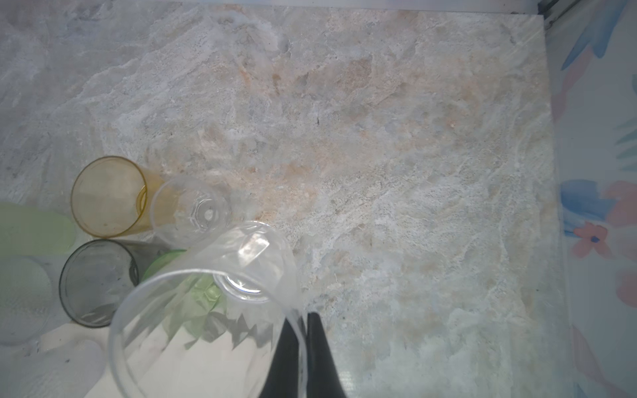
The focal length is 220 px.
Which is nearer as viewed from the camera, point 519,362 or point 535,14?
point 519,362

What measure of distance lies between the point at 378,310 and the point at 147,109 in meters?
0.39

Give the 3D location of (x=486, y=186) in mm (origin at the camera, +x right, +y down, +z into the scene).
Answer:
(239, -14, 289)

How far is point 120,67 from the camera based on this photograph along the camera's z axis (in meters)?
0.31

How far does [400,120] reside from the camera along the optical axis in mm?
300

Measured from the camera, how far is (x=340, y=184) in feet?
0.96

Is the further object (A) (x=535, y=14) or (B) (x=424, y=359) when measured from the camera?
(A) (x=535, y=14)

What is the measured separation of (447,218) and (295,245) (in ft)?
0.65

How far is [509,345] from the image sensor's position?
0.27 meters

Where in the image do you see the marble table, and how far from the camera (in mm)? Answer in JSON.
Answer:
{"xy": [413, 172], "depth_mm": 292}

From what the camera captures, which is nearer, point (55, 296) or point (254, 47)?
point (55, 296)

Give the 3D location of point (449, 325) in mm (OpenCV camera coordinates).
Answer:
(179, 144, 271)

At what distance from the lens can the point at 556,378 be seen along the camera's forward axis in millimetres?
263

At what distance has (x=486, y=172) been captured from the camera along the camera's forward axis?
0.29m

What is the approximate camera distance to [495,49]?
12.16 inches

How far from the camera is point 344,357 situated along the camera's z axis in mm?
268

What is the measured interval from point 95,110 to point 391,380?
19.81 inches

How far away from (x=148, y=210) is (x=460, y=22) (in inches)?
17.94

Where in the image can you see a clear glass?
(192,327)
